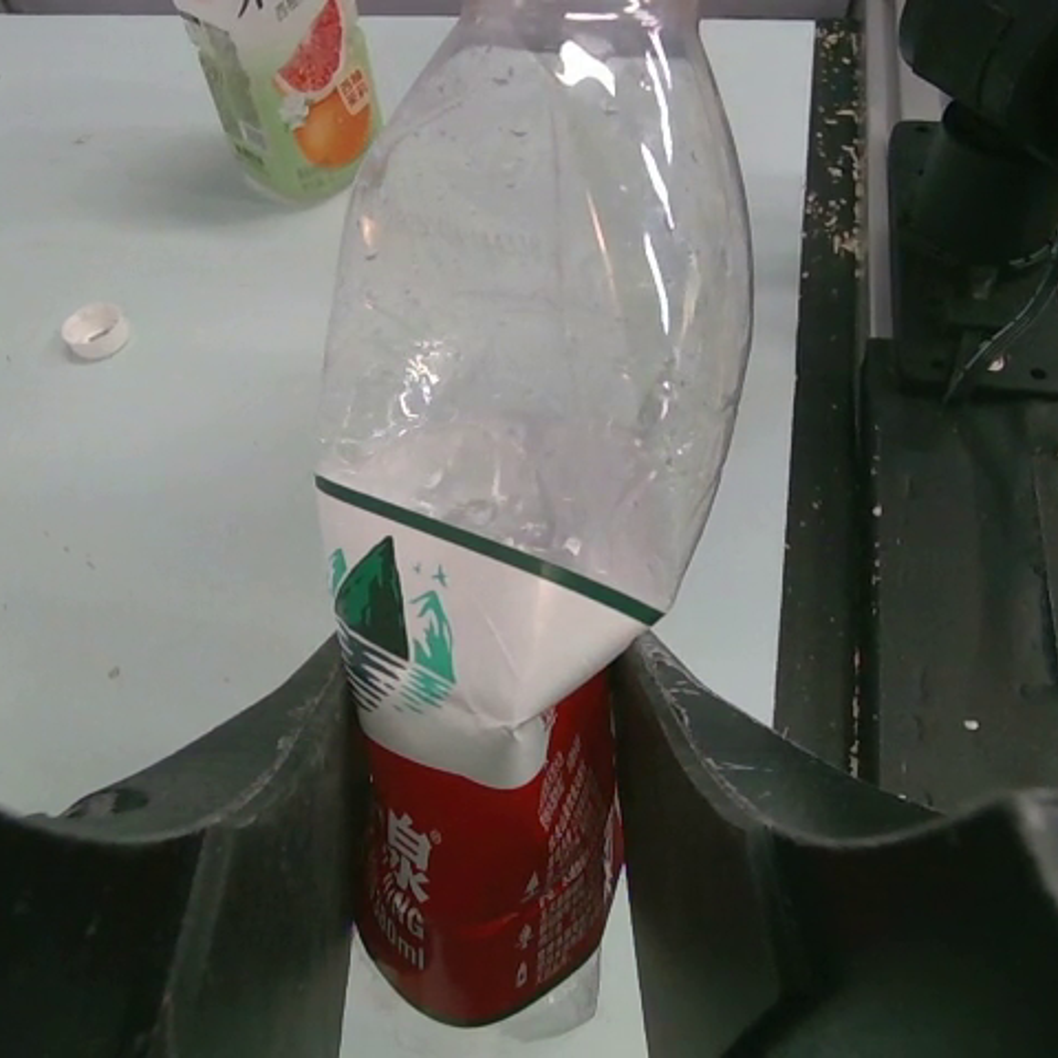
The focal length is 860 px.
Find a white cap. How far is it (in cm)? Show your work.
Location: (95, 331)
Edges: (71, 348), (122, 314)
Apparent size = √((122 − 71)² + (348 − 314)²) = 61 px
Physical size ≈ 3.1 cm
Distance from the camera = focal length × physical size / apparent size = 860 × 3.1 / 61 = 43.7 cm
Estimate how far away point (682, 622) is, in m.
0.327
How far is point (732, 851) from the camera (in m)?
0.071
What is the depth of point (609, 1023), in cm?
25.4
